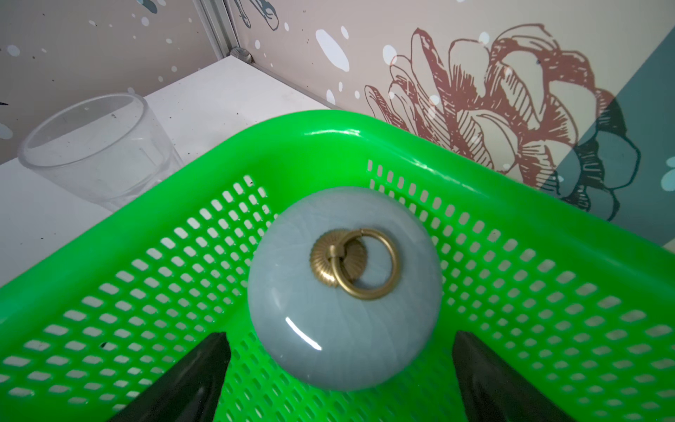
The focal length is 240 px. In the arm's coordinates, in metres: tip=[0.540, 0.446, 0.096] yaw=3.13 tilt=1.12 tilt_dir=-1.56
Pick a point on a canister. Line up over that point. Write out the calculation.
Canister: pixel (343, 288)
Spot straight below the gripper: (339, 344)
Error right in the picture: about 0.003 m
Error up in the picture: about 0.010 m
Picture right, in the arm's axes = (cos(yaw), sin(yaw)) = (cos(3.13), sin(3.13)) = (-1.000, 0.012)
Picture up, in the arm's axes = (-sin(yaw), cos(yaw)) = (-0.012, -1.000)
Move = error right * picture right + error up * picture up = 0.003 * (-1.000, 0.012) + 0.010 * (-0.012, -1.000) = (-0.003, -0.010) m
Goal = tip + move = (0.540, 0.446) + (-0.003, -0.010) = (0.537, 0.436) m
Length of the move = sqrt((-0.003)^2 + (-0.010)^2) = 0.010 m
Lined up before the move (within 0.02 m)? 0.010 < 0.02, so yes
